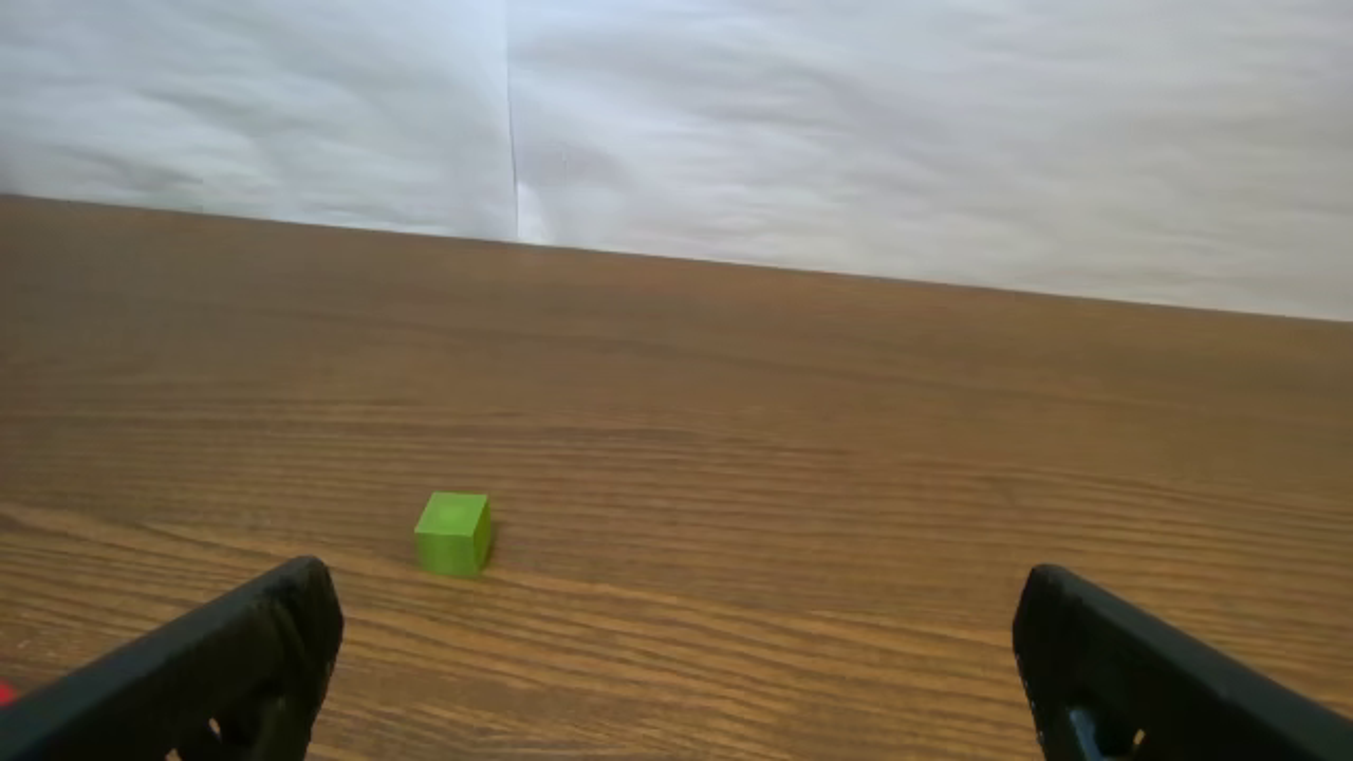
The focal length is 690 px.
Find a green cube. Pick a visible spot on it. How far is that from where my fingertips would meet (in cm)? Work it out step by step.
Where the fingertips would meet: pixel (680, 593), depth ≈ 9.8 cm
Green cube: pixel (455, 531), depth ≈ 30.6 cm
Forward = object depth - fingertip depth = 30.6 - 9.8 = 20.8 cm
Right of the fingertips ≈ -9.9 cm
Down from the fingertips ≈ 3.5 cm
Total distance = √(forward² + right² + down²) = √(20.8² + (-9.9)² + 3.5²) = 23.3 cm
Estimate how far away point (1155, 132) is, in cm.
53.2
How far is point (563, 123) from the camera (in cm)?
58.4
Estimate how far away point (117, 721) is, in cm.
6.2
